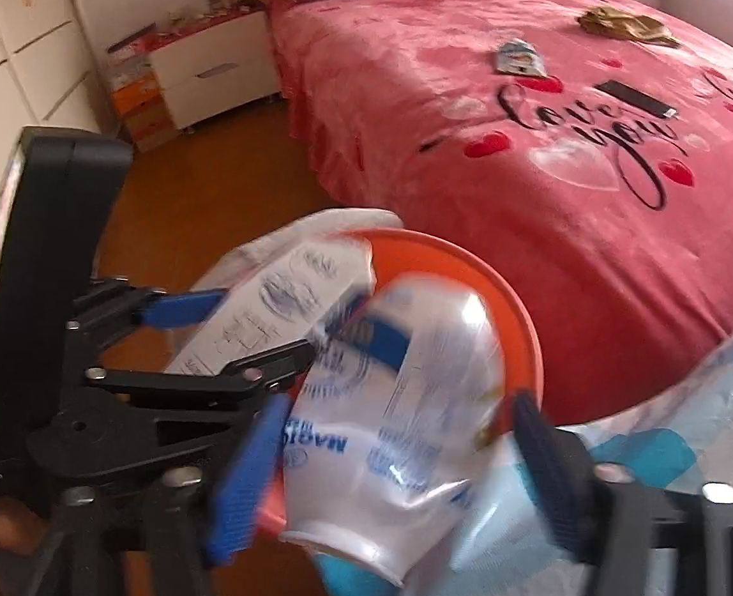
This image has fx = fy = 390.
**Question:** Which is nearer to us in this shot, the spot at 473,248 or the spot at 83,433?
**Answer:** The spot at 83,433.

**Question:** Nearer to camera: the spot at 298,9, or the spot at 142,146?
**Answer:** The spot at 298,9.

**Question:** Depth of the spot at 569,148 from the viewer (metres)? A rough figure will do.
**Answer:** About 0.37 m.

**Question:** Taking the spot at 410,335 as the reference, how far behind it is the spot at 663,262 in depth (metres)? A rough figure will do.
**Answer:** About 0.15 m.

